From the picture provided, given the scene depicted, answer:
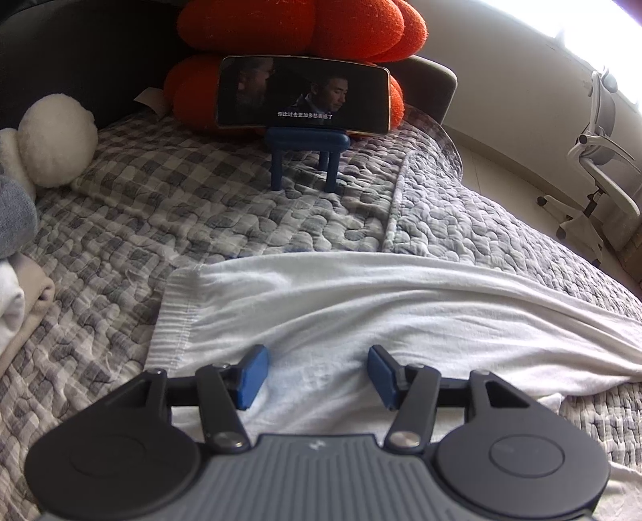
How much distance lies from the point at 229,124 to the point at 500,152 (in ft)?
6.880

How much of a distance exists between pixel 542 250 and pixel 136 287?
15.95 inches

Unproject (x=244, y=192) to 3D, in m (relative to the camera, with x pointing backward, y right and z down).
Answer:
(-0.257, -0.065, -0.081)

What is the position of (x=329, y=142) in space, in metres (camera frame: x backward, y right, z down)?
(-0.238, 0.011, -0.120)

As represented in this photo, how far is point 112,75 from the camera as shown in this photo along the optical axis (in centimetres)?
28.4

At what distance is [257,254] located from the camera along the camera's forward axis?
0.214 meters

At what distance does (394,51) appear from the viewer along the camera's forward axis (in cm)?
30.9

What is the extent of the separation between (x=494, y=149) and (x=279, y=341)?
7.100ft

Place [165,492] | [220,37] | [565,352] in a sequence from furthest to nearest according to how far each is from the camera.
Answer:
[220,37], [565,352], [165,492]

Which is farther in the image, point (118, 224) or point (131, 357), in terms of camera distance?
point (118, 224)

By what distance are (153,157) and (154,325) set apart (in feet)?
0.606

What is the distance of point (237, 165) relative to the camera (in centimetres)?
26.8

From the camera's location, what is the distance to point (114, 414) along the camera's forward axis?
0.061 meters

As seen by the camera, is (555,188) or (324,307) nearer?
(324,307)

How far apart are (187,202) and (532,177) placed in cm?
226.3

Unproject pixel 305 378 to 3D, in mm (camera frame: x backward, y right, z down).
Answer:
(-145, -5, 49)

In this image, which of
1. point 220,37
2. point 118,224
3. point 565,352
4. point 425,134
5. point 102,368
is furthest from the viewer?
point 425,134

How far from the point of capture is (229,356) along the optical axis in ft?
0.499

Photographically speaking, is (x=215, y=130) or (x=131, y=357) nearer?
(x=131, y=357)

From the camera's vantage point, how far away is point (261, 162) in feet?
0.913

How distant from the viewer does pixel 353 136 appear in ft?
1.201

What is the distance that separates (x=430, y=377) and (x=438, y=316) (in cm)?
10.2

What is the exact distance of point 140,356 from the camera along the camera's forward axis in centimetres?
15.1
